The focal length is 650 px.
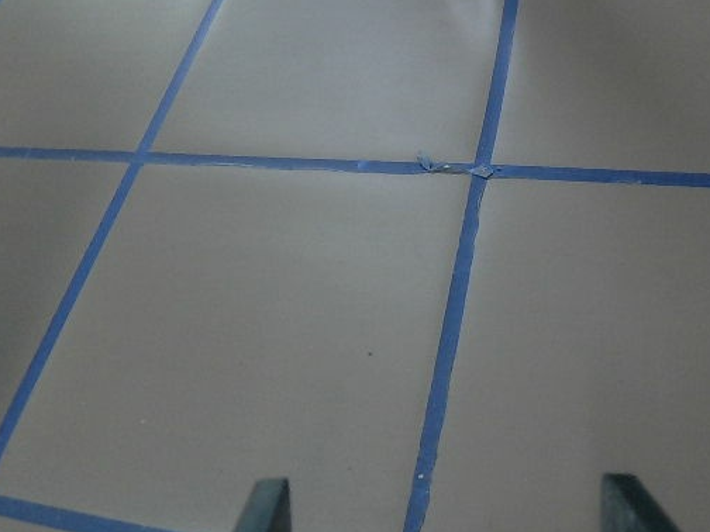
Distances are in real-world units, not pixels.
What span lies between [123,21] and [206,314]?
32.2 cm

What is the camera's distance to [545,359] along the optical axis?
0.337m

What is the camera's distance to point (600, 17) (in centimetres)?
45.1

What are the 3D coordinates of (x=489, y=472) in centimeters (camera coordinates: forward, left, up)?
(31.5, -6.6, -10.1)

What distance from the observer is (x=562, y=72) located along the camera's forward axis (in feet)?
1.421

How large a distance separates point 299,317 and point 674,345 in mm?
206

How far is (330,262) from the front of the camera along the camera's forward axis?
0.400 meters

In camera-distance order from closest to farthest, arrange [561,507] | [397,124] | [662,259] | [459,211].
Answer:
[561,507], [662,259], [459,211], [397,124]

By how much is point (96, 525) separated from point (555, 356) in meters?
0.256

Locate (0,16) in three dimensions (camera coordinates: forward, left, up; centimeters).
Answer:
(63.2, 33.2, 23.5)

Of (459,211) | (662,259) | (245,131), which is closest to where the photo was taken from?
(662,259)

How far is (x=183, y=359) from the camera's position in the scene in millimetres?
390

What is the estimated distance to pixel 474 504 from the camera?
0.310 meters

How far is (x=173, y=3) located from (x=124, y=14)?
0.046m

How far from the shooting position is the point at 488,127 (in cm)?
42.5

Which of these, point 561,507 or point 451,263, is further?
point 451,263

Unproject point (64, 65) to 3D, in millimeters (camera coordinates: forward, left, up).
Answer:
(567, 246, 170)

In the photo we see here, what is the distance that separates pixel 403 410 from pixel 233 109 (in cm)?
26.9

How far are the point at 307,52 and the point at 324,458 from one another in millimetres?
311

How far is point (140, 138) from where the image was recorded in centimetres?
49.8

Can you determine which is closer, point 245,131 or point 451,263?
point 451,263

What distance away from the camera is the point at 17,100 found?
0.558 m

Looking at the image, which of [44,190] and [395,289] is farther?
[44,190]
